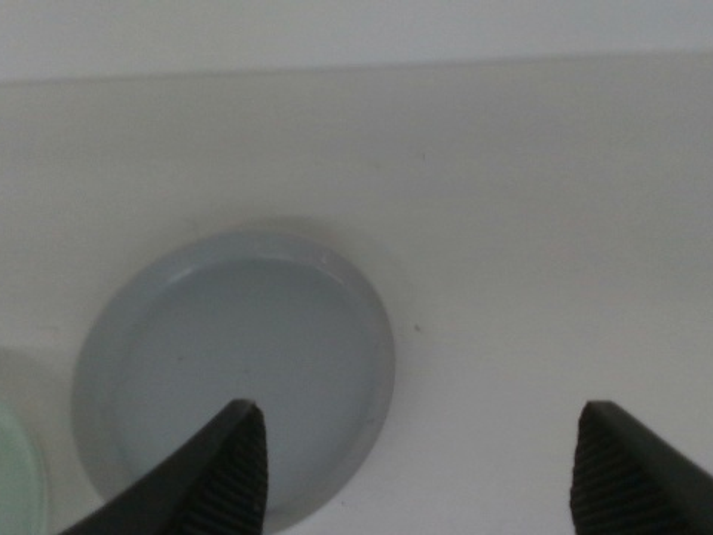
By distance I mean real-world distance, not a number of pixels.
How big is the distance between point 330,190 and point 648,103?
22.6 centimetres

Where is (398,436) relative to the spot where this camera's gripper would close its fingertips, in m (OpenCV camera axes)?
(0.012, 0.063, 0.256)

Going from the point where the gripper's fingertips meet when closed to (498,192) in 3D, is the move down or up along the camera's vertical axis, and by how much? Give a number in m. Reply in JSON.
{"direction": "up", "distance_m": 0.081}

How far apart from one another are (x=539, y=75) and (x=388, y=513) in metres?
0.316

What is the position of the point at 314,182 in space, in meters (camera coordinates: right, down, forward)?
(-0.029, -0.058, 0.460)

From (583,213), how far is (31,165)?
15.24 inches

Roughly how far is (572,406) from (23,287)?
1.157ft

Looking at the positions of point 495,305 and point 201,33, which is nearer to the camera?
point 495,305

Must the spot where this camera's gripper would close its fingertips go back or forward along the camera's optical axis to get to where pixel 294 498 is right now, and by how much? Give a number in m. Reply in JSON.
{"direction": "forward", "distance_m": 0.243}

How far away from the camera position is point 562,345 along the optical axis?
385 mm

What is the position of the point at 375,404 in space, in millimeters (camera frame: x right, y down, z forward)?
(10, 77, 376)

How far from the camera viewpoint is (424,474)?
36.3 centimetres

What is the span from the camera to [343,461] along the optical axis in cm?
36.3

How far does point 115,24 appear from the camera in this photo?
49.6 centimetres

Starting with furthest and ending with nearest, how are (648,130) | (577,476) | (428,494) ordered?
1. (648,130)
2. (428,494)
3. (577,476)

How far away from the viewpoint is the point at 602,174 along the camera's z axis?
43.3 cm

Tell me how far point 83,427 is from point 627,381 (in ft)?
0.995

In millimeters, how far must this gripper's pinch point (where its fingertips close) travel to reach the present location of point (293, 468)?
269

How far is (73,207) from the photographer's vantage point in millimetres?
476

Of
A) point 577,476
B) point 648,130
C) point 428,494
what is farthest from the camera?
point 648,130

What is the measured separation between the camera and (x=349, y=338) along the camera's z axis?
399mm

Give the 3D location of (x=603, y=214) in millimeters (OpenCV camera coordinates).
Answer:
(156, -33, 420)

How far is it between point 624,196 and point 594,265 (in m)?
0.054

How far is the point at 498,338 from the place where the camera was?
0.392m

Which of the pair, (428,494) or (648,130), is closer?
(428,494)

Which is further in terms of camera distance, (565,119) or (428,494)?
(565,119)

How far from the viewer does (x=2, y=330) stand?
43.8cm
